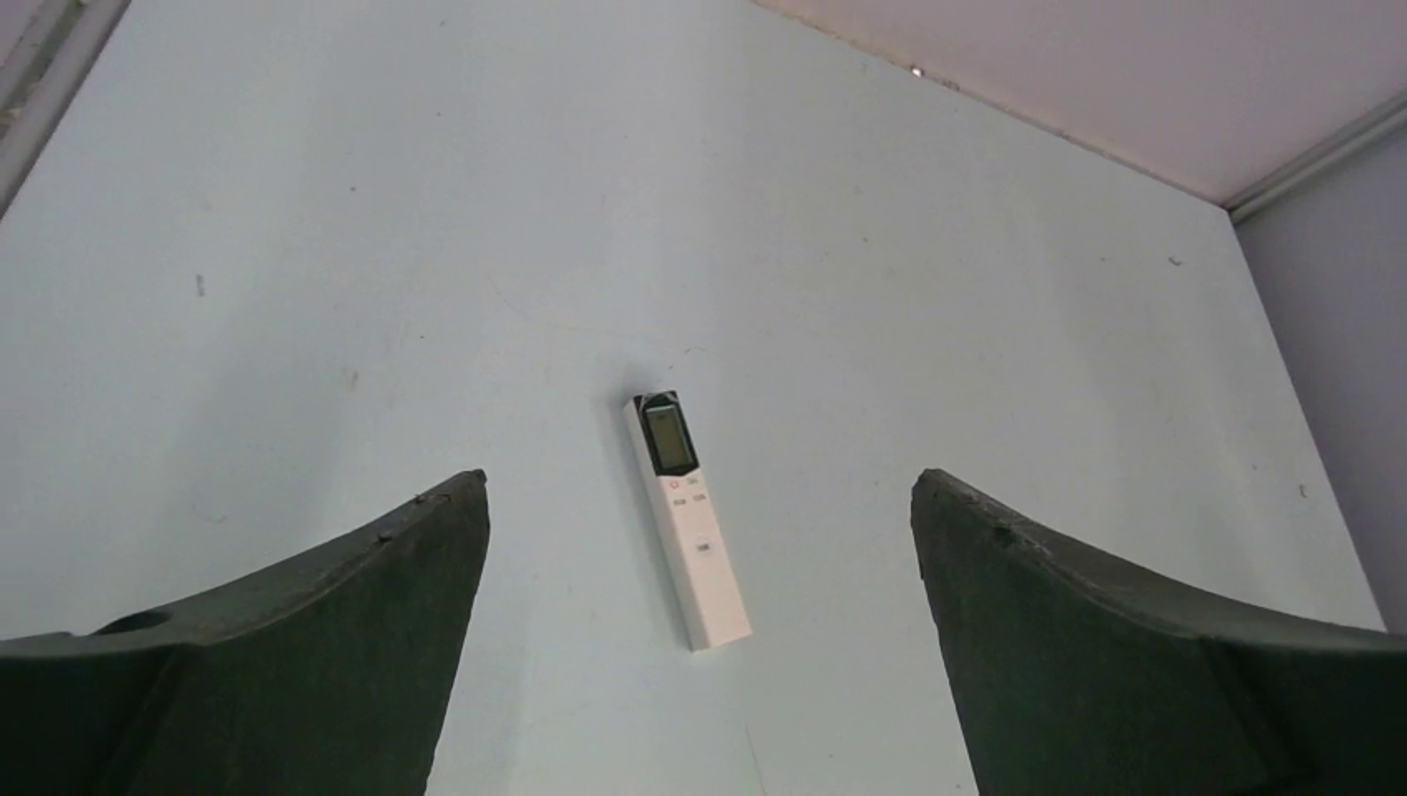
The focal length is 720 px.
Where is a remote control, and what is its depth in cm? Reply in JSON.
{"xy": [687, 518], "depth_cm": 41.3}
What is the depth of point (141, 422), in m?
0.342
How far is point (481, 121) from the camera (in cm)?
49.5
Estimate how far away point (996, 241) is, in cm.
68.4
